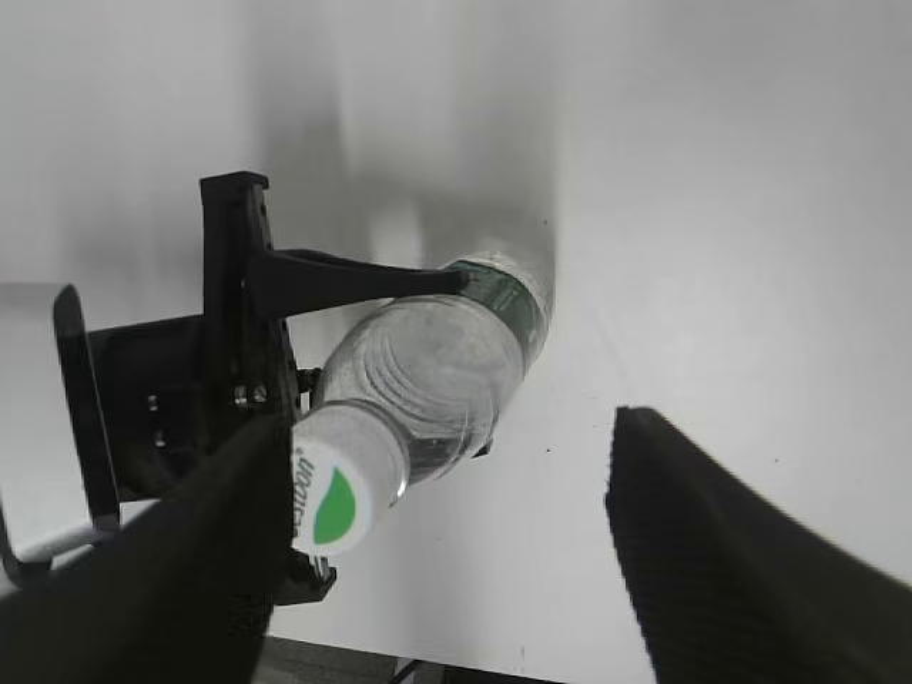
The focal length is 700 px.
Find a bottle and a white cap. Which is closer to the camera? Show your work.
Bottle: pixel (416, 385), depth ≈ 20.2 cm
White cap: pixel (349, 459), depth ≈ 16.4 cm
Compare the depths: 16.4 < 20.2
Closer: white cap
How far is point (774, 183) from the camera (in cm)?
28.1
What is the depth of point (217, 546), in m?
0.088
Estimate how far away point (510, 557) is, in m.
0.367
